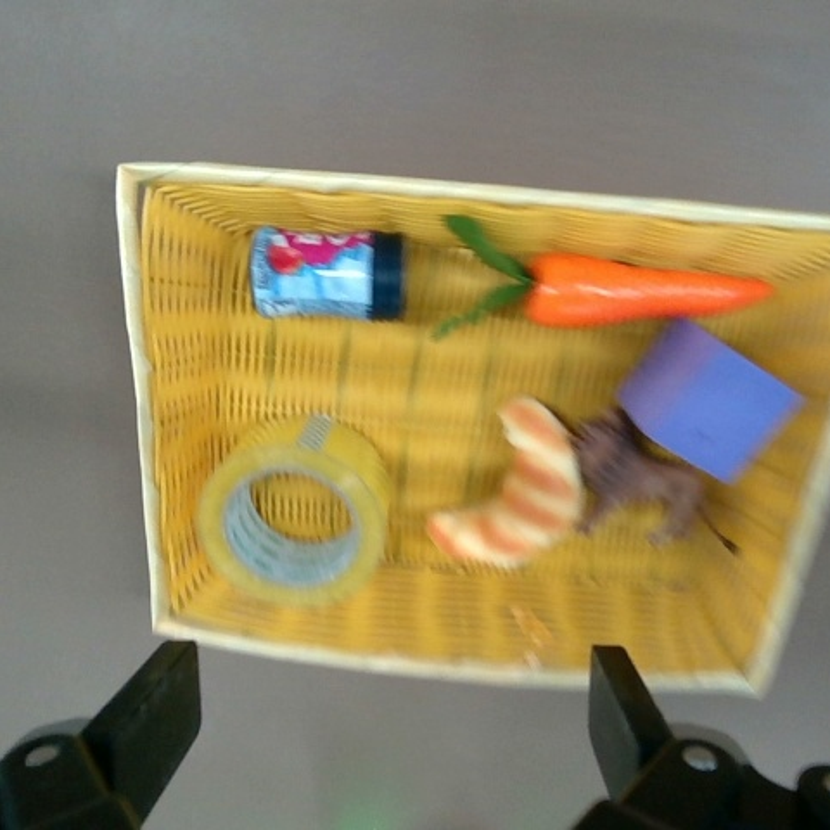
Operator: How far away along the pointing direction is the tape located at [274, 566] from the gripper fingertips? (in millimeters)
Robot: 252
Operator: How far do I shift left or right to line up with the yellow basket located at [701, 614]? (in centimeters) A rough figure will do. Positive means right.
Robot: 18
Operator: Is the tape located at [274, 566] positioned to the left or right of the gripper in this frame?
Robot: left
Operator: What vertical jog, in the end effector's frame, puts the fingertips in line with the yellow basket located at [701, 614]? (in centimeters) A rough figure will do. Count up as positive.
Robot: -10
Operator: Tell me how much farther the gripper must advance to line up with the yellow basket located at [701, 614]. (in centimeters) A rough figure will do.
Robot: 27
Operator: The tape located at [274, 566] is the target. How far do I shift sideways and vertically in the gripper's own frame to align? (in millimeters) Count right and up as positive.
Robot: -95, -63
